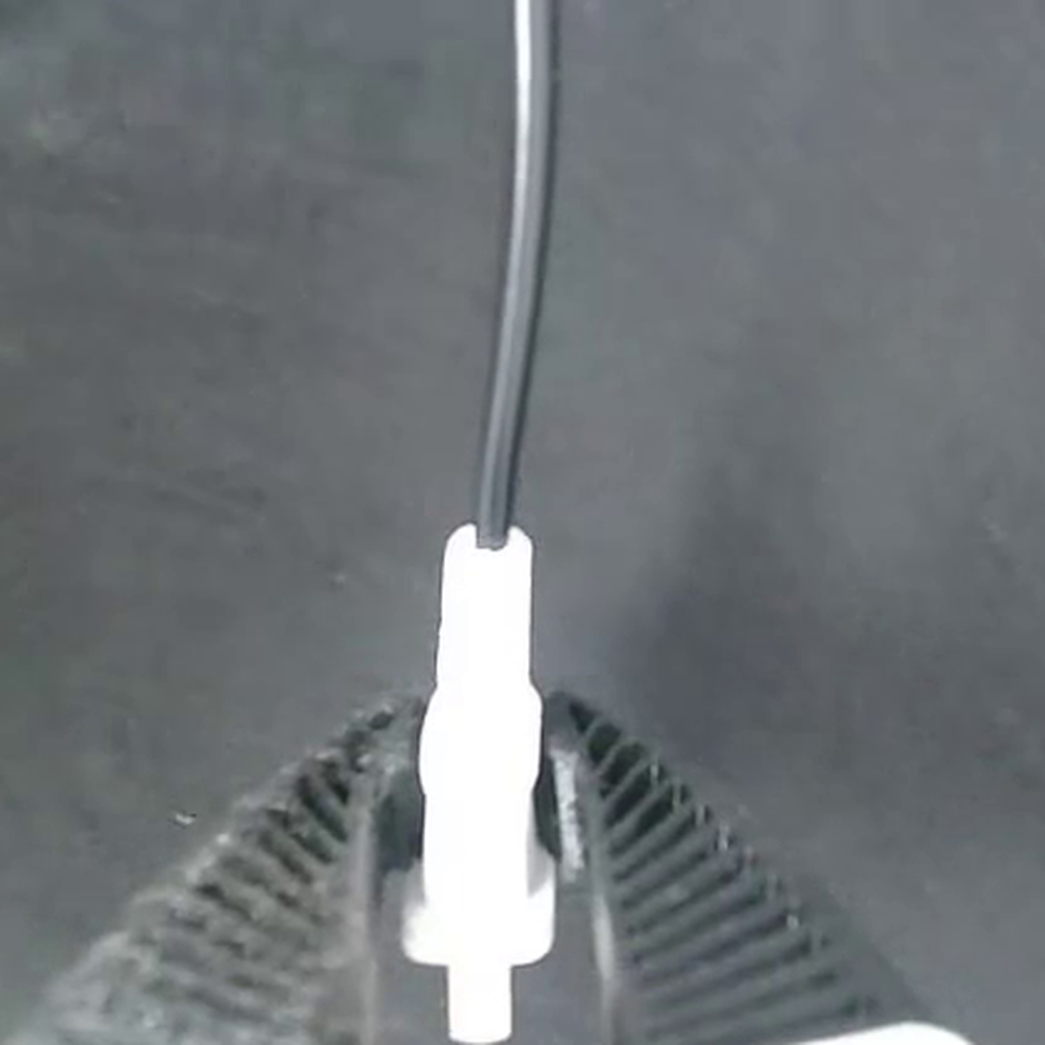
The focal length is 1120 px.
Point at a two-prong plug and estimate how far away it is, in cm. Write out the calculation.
Location: (485, 631)
Edge pixels: (470, 1044), (510, 529)
Size in pixels = √((510 - 470)² + (1044 - 529)²) = 517 px
Physical size ≈ 5.6 cm
Depth = focal length · physical size / size in pixels = 1120 · 5.6 / 517 = 12.1 cm
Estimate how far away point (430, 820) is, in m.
0.12
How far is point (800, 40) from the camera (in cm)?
14.7
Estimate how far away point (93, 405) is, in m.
0.15
